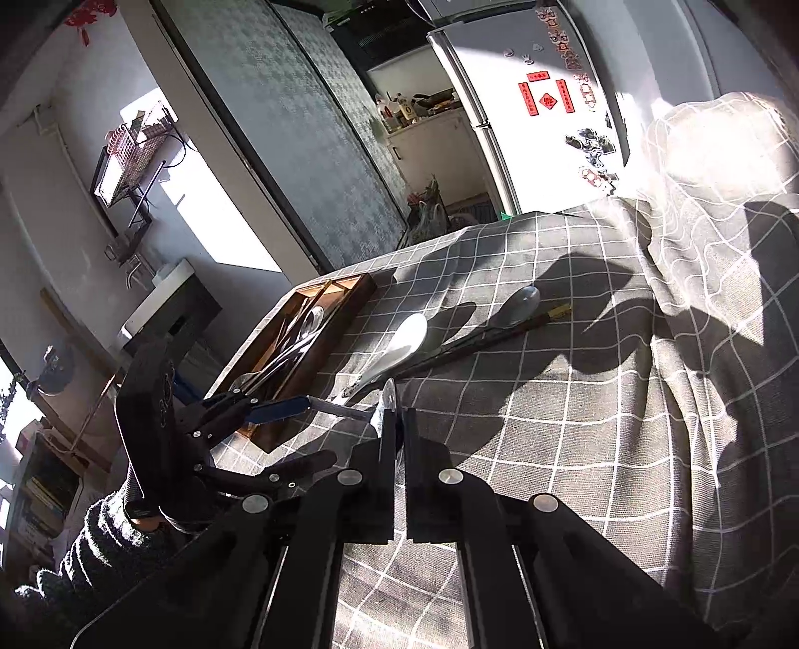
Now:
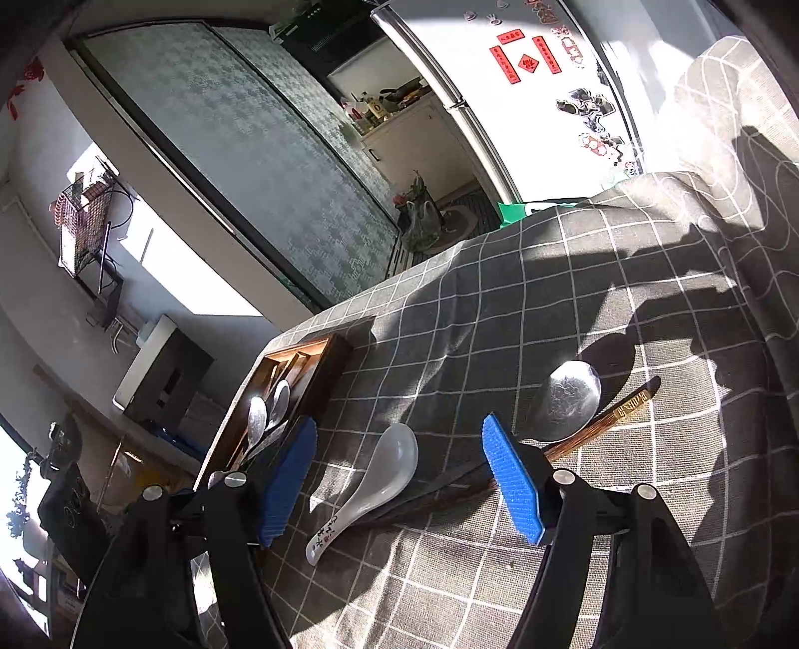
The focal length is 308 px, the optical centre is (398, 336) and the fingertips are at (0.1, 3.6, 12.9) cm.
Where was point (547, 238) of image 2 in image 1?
[525, 229]
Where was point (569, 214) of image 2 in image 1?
[543, 216]
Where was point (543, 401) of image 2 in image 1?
[507, 309]
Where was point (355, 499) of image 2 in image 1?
[378, 365]
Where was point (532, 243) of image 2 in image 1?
[515, 231]
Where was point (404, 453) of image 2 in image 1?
[417, 330]
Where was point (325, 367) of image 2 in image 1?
[355, 295]
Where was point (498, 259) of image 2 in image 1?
[490, 238]
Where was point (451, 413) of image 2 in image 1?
[448, 317]
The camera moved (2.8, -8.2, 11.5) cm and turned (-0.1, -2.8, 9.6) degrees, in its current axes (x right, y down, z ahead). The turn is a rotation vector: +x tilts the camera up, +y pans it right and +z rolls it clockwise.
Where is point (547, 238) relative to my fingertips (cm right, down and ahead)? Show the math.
In image 1: (525, 229)
Lens distortion: too large to triangulate
Depth: about 23.4 cm
Right of the camera: about 12.9 cm
Down from the camera: about -8.5 cm
From the fingertips = (right, down, depth) - fingertips = (12.9, -8.5, 23.4) - (0.1, 3.6, 12.9) = (12.8, -12.1, 10.5) cm
Would closing now pinch that exact spot? no
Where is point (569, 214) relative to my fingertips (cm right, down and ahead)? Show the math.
In image 1: (543, 216)
Lens distortion: too large to triangulate
Depth: about 23.0 cm
Right of the camera: about 15.4 cm
Down from the camera: about -11.0 cm
From the fingertips = (right, down, depth) - fingertips = (15.4, -11.0, 23.0) - (0.1, 3.6, 12.9) = (15.3, -14.6, 10.1) cm
Would closing now pinch that exact spot? no
